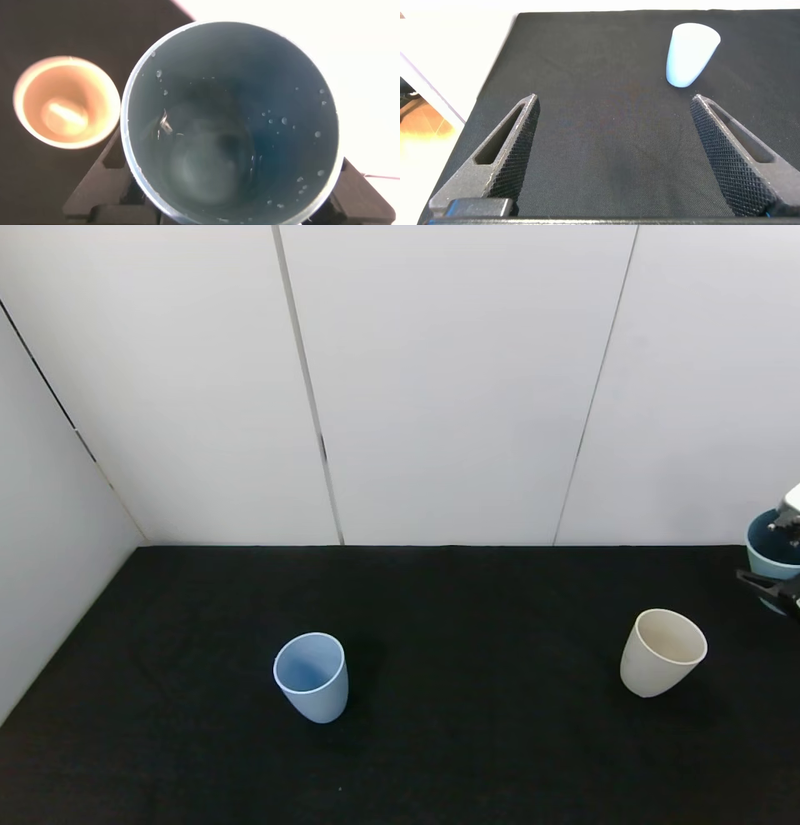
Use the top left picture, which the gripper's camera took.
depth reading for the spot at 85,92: 25 cm
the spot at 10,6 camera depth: 25 cm
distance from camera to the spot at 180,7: 41 cm
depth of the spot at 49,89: 23 cm
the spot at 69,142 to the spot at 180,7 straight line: 32 cm
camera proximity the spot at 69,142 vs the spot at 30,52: the spot at 69,142
